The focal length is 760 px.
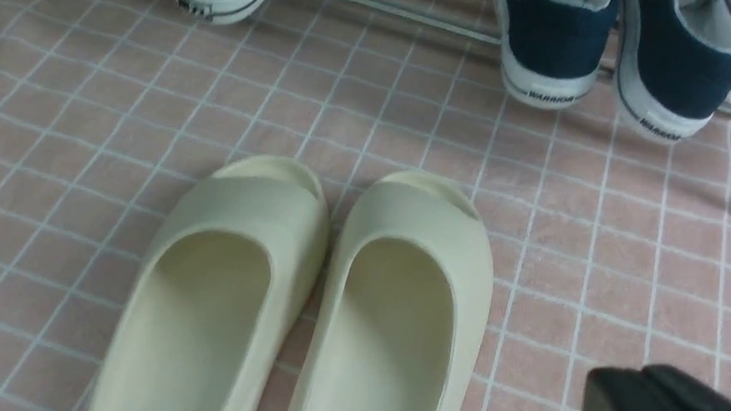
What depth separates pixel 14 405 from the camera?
17.51 inches

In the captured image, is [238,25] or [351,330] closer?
[351,330]

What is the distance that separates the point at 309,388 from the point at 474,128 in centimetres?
30.9

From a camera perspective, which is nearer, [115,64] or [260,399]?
[260,399]

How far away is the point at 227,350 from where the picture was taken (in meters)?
0.47

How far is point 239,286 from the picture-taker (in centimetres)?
50.2

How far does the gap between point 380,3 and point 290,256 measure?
344mm

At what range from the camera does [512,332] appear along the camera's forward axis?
1.736ft

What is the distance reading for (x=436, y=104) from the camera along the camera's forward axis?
26.63 inches

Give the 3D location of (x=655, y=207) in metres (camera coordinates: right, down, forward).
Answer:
(0.231, 0.002, 0.623)

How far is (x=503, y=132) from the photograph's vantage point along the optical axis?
66.3 cm

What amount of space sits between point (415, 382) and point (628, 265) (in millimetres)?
210

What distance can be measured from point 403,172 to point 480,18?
24.0 cm

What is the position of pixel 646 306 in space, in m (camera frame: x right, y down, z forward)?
(0.202, 0.074, 0.558)

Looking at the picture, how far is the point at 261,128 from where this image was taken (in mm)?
631

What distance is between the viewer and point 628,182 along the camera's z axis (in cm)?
63.7

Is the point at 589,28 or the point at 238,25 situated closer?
the point at 589,28

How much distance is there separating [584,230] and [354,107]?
217 mm

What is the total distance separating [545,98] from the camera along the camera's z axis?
1.814 ft

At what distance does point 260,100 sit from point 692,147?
0.37m

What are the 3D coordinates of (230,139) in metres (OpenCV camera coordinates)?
(-0.110, -0.054, 0.617)
